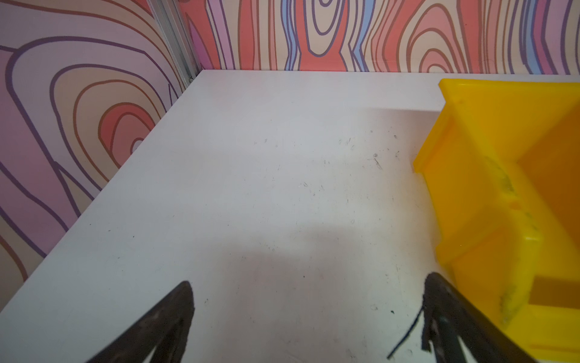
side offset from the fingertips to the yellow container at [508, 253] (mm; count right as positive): +111
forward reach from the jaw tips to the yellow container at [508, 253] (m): 0.013
